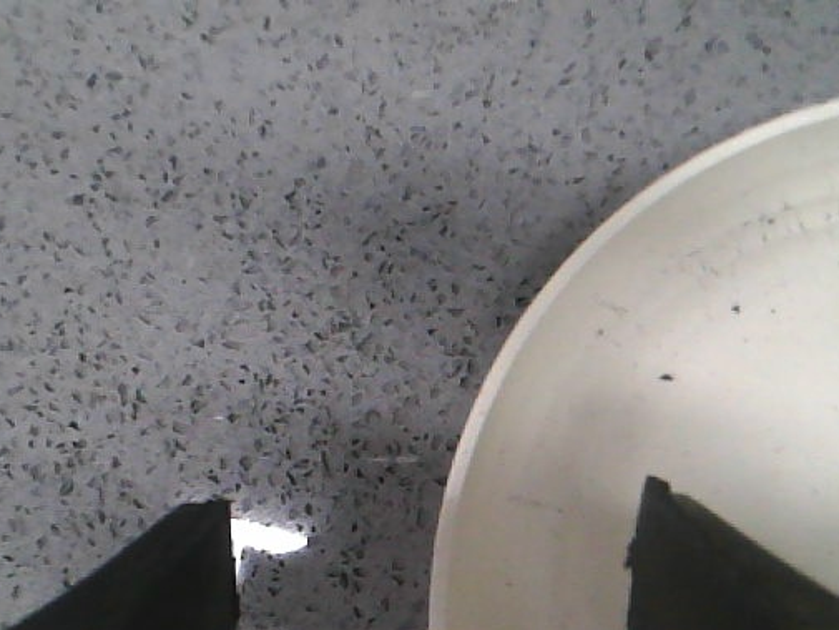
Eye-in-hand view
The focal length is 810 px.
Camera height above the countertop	177 mm.
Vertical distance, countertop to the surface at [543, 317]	27 mm.
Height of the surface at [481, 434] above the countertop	27 mm.
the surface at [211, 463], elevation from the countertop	0 mm.
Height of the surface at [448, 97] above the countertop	0 mm.
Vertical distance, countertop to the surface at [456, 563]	22 mm.
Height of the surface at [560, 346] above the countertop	17 mm.
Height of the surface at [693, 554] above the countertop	75 mm.
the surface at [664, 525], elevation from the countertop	66 mm.
